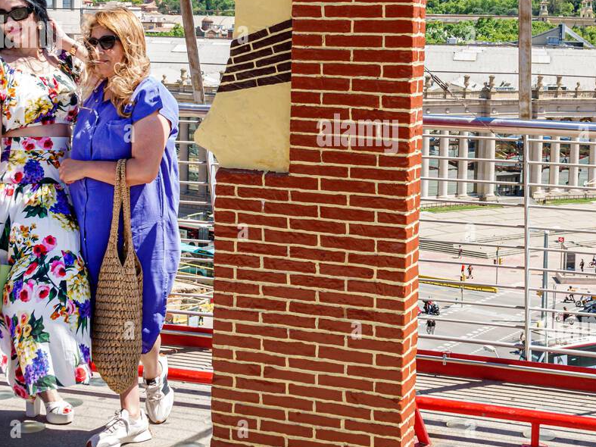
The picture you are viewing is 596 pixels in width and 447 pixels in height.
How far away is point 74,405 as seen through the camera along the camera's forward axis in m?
5.06

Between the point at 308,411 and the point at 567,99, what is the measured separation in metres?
27.5

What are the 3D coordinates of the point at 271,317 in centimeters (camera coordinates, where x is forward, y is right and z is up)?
(407, -11, -40)

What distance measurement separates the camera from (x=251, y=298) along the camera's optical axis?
4.10 meters

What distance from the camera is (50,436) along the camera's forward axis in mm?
4657

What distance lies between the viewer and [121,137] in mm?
4201

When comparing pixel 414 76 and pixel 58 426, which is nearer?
pixel 414 76

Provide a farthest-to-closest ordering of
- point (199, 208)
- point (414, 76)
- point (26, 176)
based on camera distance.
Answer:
point (199, 208)
point (26, 176)
point (414, 76)

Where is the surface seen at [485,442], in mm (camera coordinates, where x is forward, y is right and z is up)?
(4601, 898, -1051)

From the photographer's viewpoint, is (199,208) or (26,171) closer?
(26,171)

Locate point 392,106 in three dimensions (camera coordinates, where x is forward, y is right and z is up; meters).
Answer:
(3.73, 0.37, 0.46)

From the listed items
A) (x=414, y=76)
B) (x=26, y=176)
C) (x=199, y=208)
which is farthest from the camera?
(x=199, y=208)

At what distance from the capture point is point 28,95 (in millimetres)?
4315

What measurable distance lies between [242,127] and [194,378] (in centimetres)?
170

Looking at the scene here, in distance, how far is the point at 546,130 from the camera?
194 inches

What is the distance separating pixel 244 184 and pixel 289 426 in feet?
3.41

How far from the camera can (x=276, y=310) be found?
13.3 ft

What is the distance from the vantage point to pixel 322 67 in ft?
12.6

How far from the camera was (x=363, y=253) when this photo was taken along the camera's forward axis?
12.6ft

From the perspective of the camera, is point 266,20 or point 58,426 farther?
point 58,426

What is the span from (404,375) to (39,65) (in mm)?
2147

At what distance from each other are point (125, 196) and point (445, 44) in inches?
1239
